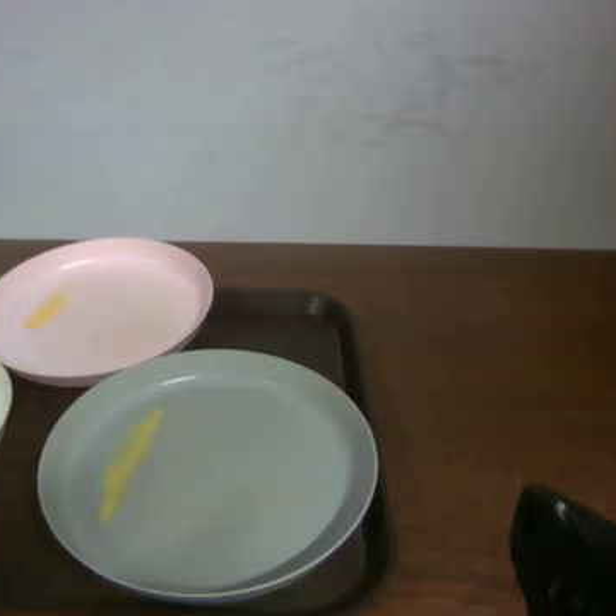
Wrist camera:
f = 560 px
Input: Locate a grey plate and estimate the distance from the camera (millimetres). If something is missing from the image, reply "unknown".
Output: (207, 474), 323 mm
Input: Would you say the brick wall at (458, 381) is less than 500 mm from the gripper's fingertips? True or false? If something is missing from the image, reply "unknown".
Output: unknown
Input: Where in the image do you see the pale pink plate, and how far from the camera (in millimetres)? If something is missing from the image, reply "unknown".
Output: (94, 307), 475 mm
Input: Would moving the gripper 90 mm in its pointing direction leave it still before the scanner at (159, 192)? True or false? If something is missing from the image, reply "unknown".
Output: unknown
